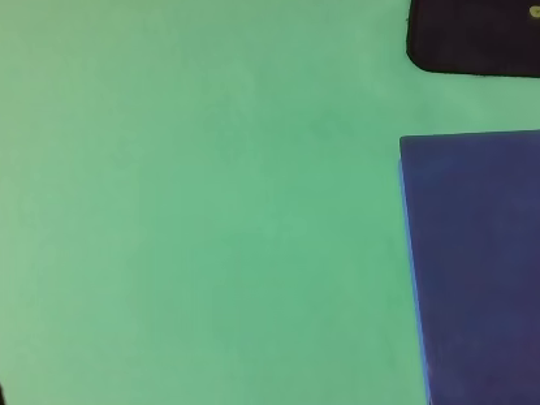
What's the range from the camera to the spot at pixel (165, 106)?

46.8 centimetres

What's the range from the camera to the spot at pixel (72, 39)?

50.3 centimetres

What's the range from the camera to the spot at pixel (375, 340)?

37.8 centimetres

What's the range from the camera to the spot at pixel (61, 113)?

47.1 centimetres

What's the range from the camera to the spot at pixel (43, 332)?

39.5 centimetres

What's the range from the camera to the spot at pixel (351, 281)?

39.6 centimetres

